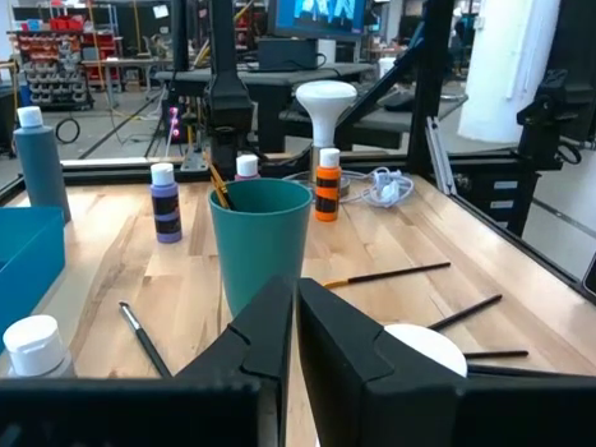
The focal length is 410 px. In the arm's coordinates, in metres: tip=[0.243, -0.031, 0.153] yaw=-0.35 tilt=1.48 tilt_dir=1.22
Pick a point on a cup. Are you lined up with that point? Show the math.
Cup: pixel (260, 230)
Going straight down, the gripper lands: below the picture
Offset right in the picture ≈ -0.008 m
Offset up in the picture ≈ 0.190 m
Picture right, in the arm's axes = (cos(yaw), sin(yaw)) = (cos(-0.35), sin(-0.35)) = (0.939, -0.343)
Picture up, in the arm's axes = (-sin(yaw), cos(yaw)) = (0.343, 0.939)
Move = offset right × picture right + offset up × picture up = -0.008 × (0.939, -0.343) + 0.190 × (0.343, 0.939) = (0.058, 0.181) m
New position = tip + move = (0.243, -0.031) + (0.058, 0.181) = (0.301, 0.150) m
Distance to move = √(0.058² + 0.181²) = 0.190 m
Lined up (within 0.02 m)? 0.190 ≥ 0.02, so no
